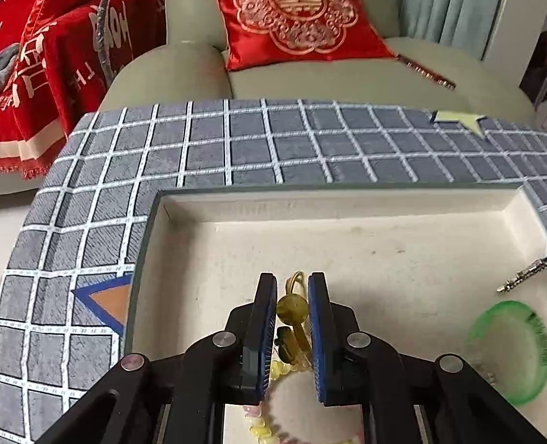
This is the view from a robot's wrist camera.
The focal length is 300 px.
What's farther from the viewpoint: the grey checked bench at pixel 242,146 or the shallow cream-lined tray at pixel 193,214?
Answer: The grey checked bench is farther.
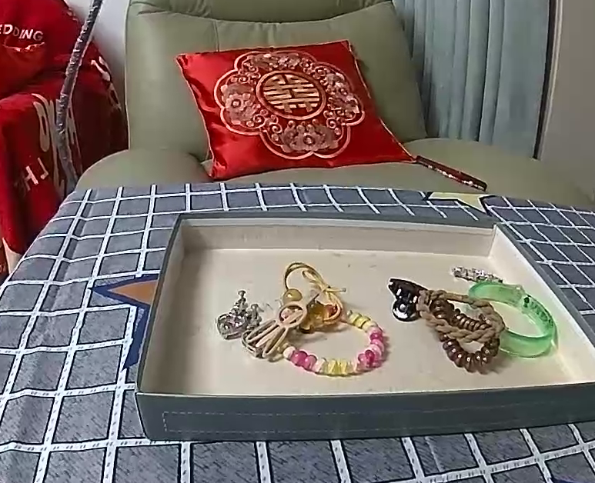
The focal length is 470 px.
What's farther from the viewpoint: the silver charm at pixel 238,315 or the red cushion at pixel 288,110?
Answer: The red cushion is farther.
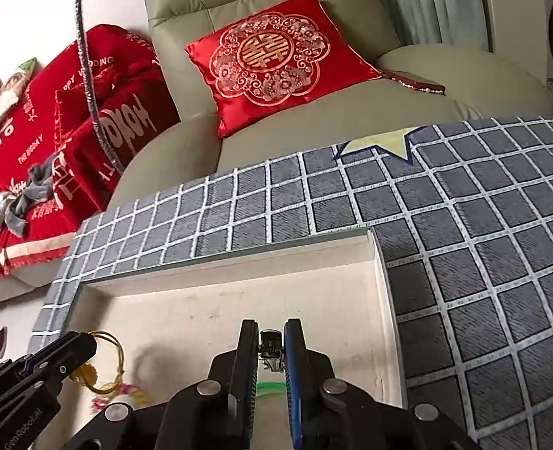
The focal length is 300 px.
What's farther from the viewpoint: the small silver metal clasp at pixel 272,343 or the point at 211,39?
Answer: The point at 211,39 is farther.
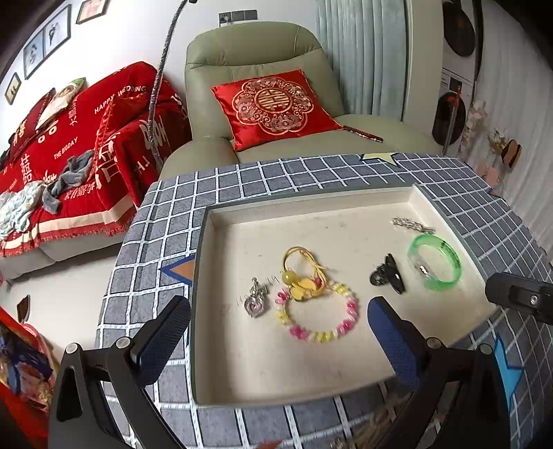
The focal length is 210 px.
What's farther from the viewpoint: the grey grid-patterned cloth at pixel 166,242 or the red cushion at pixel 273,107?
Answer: The red cushion is farther.
